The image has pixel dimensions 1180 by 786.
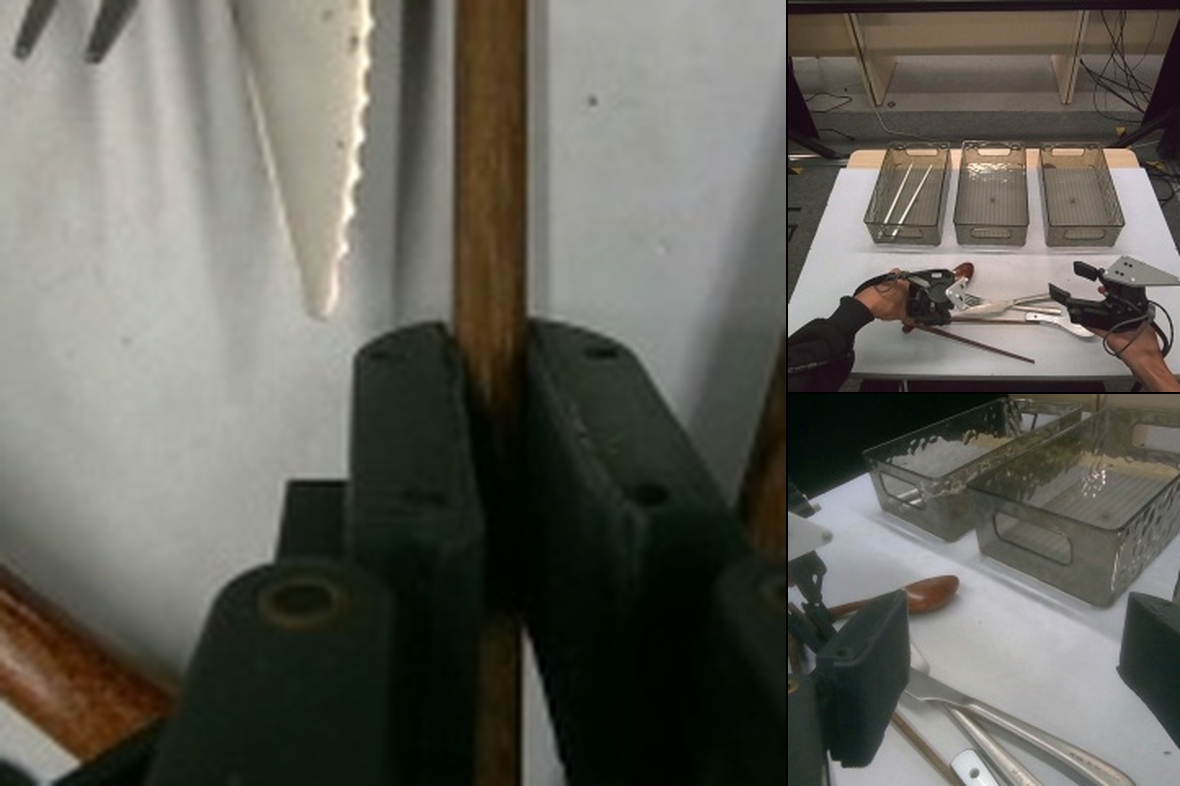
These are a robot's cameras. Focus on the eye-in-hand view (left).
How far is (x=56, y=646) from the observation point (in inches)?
4.10

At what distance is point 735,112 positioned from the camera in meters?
0.107

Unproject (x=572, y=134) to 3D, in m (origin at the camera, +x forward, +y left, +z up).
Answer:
(0.108, -0.017, 0.025)

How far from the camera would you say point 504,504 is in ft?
0.311

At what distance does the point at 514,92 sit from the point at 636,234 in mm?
18

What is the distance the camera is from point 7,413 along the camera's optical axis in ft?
0.369

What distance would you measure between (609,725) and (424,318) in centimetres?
4.3

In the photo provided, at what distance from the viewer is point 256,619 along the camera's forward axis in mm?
65

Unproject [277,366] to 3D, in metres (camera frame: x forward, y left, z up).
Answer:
(0.111, 0.011, 0.003)

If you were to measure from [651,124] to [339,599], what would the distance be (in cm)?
6.2

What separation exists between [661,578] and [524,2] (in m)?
0.059

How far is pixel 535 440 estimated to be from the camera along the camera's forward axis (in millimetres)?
89

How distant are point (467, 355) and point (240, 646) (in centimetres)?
4.2

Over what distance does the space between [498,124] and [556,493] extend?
4.0cm

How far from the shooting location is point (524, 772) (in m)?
0.103

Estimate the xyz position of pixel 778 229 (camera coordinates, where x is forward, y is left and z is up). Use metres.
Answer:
(0.109, -0.037, 0.016)

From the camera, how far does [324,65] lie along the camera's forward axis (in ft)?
0.303

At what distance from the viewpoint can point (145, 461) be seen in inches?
4.44

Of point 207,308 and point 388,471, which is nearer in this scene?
point 388,471
